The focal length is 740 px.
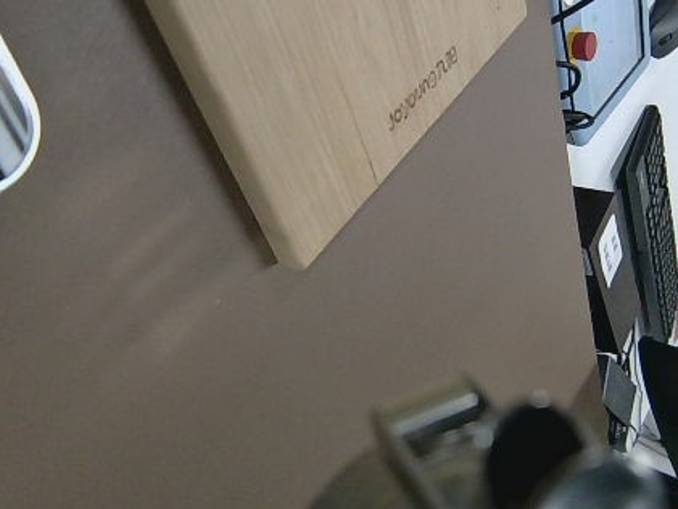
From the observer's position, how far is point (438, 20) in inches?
15.26

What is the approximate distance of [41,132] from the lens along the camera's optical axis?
255mm

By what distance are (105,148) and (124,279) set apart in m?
0.052

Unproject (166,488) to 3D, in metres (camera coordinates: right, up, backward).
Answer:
(-0.075, -0.102, -0.335)

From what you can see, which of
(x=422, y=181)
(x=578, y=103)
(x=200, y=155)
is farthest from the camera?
(x=578, y=103)

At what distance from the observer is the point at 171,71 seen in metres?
0.288

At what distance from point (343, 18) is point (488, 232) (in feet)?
0.759

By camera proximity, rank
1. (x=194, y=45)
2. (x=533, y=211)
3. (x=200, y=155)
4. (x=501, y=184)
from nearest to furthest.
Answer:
(x=194, y=45) → (x=200, y=155) → (x=501, y=184) → (x=533, y=211)

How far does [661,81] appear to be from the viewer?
1.043 meters

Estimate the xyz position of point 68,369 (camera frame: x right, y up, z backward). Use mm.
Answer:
(-99, -42, -283)

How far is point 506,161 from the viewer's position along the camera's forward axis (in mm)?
514

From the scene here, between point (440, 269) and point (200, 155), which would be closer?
point (200, 155)

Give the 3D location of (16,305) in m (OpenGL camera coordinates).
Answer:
(-0.110, -0.017, -0.263)

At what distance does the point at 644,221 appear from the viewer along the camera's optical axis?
1.035 m

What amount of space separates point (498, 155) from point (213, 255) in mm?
251

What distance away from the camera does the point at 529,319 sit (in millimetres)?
599

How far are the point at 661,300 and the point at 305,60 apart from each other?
41.33 inches

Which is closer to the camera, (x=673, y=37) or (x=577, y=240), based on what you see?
(x=577, y=240)

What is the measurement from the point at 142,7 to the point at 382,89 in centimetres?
13.0

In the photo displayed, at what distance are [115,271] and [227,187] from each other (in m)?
0.061

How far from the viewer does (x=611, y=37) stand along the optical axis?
0.797m

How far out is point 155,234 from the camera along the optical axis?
0.300 m

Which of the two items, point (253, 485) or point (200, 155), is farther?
point (253, 485)
